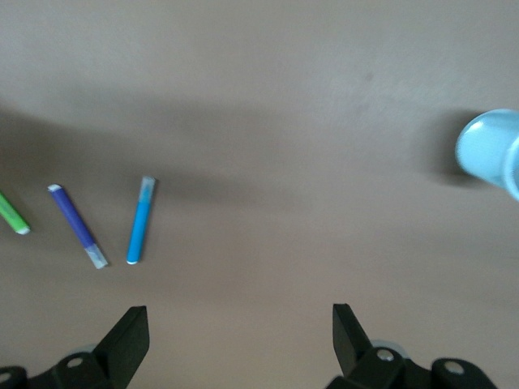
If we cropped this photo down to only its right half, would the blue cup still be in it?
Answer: yes
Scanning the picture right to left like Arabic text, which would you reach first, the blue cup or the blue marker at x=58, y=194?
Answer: the blue cup
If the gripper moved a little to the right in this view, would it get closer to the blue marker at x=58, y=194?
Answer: no
